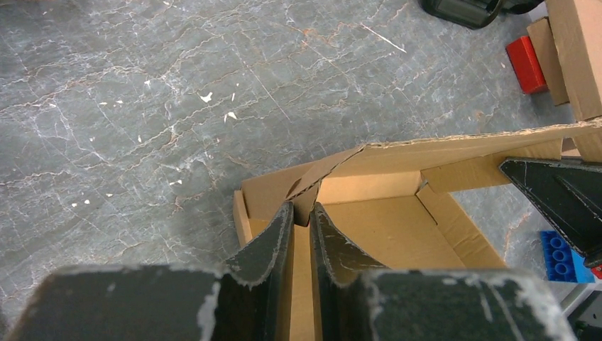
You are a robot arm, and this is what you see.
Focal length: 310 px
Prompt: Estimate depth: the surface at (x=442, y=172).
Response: It's roughly 28 cm from the lens.

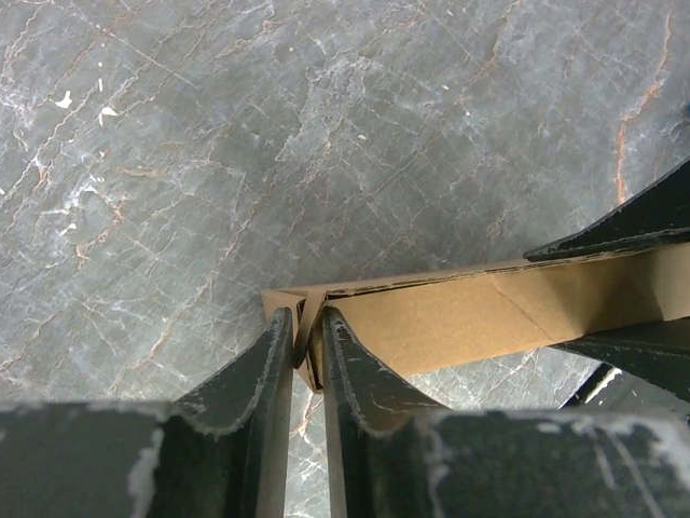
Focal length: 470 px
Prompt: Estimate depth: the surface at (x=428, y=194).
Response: It's roughly 32 cm from the lens.

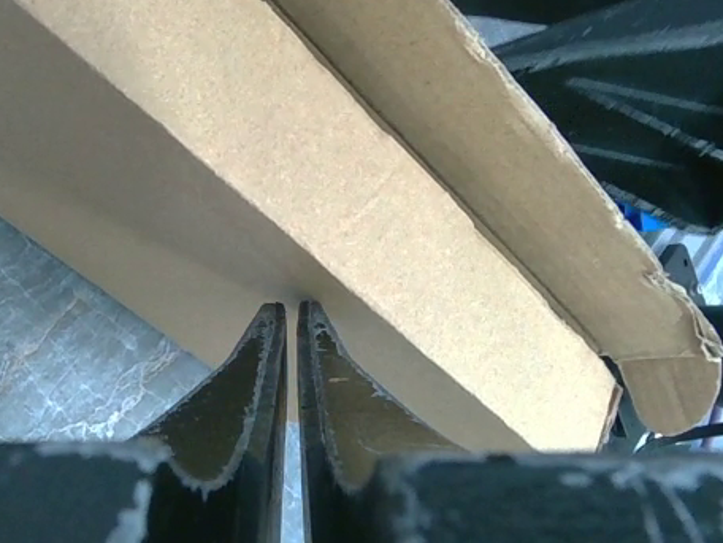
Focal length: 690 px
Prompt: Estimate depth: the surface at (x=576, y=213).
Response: It's roughly 14 cm from the lens.

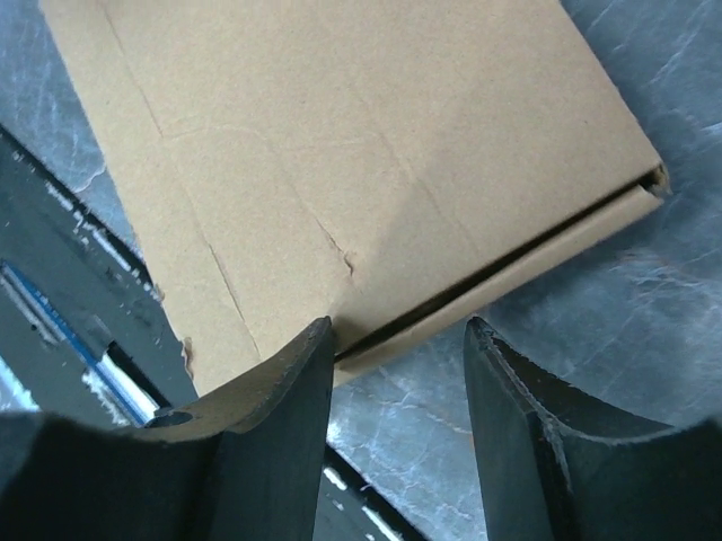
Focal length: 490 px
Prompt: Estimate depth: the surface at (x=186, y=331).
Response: It's roughly 18 cm from the lens.

